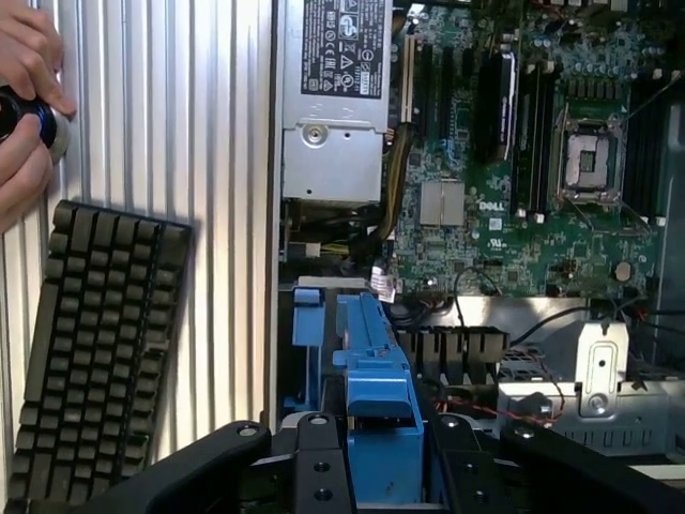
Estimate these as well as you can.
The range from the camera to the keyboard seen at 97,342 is 401mm.
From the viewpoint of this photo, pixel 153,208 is 422mm away.
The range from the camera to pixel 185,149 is 421mm.
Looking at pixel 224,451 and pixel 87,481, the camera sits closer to pixel 224,451.
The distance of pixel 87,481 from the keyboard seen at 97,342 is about 138mm.
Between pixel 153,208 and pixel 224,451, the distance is 381mm.
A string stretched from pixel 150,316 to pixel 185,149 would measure 168mm.
